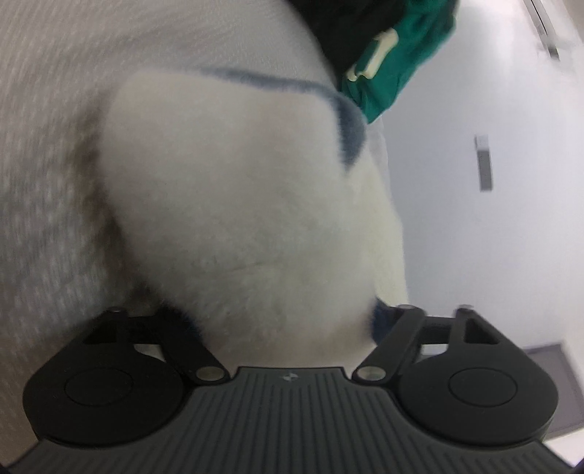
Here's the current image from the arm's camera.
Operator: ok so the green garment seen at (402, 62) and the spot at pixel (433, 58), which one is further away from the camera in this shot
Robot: the spot at pixel (433, 58)
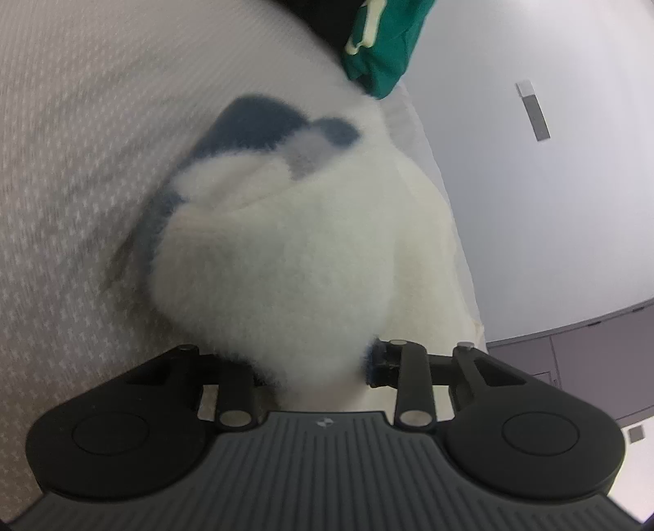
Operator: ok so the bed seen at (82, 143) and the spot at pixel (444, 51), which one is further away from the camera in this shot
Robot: the spot at pixel (444, 51)
